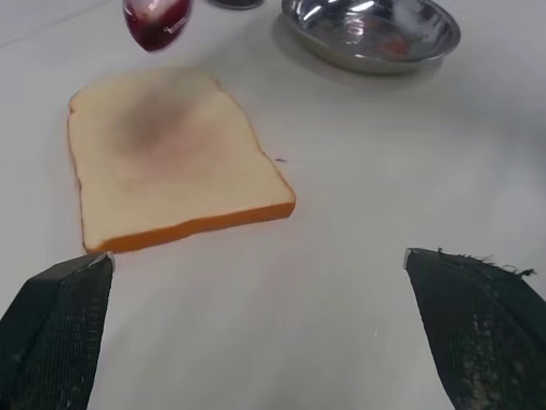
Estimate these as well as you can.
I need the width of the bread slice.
4.0 inches.
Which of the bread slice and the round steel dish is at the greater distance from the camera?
The round steel dish.
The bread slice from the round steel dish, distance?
9.8 inches.
